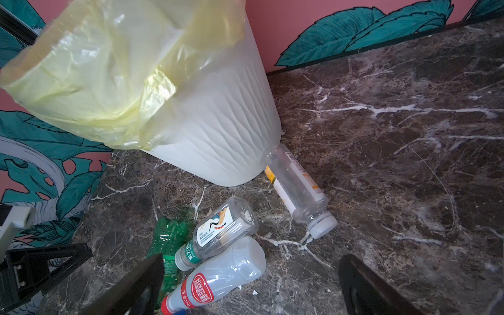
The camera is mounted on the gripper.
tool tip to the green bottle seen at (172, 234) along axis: 18.6 cm
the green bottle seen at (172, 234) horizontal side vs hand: left
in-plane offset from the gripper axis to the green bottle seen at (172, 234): 14.6 cm left, then 18.0 cm down
